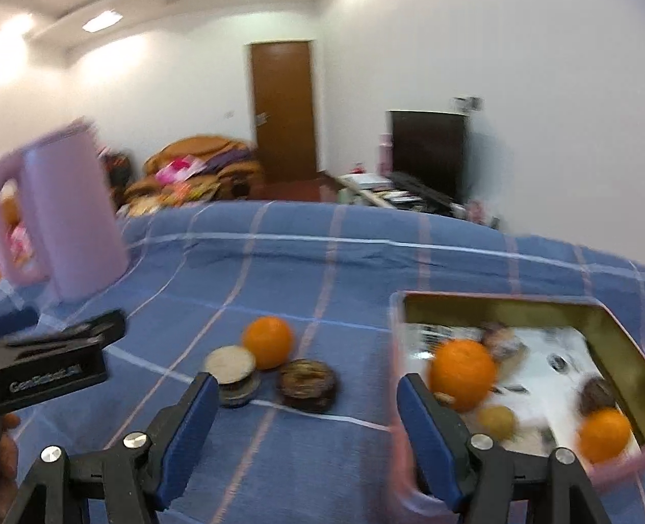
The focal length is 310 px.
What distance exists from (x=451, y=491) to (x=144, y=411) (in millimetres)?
194

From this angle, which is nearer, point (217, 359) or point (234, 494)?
point (234, 494)

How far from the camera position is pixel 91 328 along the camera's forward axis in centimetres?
12.9

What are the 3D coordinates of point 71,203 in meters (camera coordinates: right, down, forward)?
(-0.288, -0.078, 0.273)

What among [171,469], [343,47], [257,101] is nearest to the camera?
[171,469]

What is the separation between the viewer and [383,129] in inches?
94.28

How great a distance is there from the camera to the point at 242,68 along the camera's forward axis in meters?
3.50

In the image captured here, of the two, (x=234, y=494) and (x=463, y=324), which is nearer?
(x=234, y=494)

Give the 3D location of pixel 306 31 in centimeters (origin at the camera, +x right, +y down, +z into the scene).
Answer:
(-17.2, -320.5, 347.2)

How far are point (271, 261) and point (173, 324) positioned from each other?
114 mm

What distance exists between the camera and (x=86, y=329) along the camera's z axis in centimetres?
12.4

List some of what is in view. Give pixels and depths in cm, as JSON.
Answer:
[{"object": "pink tin", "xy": [532, 403], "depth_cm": 16.3}]

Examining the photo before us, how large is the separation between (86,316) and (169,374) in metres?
0.16

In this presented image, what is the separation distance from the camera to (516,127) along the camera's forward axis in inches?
43.26

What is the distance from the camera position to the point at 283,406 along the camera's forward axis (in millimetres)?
179

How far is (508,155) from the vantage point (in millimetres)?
1189

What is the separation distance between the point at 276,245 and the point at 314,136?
420.0cm

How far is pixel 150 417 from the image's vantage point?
16.4cm
